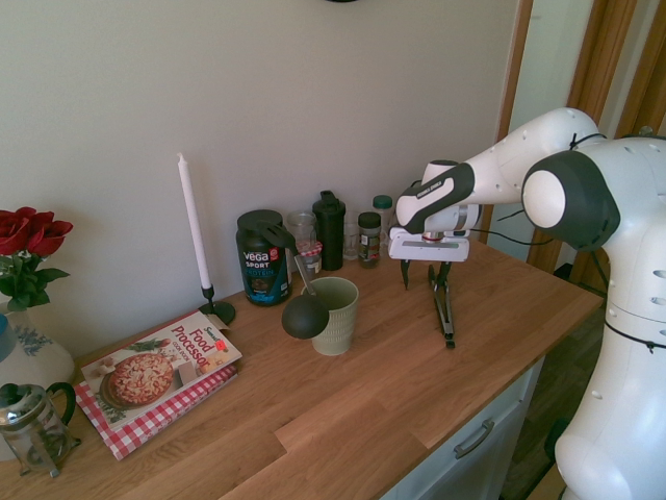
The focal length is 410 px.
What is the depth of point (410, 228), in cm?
84.6
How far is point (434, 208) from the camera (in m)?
0.758
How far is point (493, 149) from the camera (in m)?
0.653
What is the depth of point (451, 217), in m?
0.841
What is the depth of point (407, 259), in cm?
104.5
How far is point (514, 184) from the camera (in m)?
0.613
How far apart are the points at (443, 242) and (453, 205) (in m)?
0.292
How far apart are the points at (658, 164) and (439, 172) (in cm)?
46.9
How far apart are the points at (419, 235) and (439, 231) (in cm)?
13.4
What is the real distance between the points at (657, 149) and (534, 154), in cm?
13.3
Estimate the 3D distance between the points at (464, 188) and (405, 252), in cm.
36.6
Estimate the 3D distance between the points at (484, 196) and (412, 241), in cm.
34.9
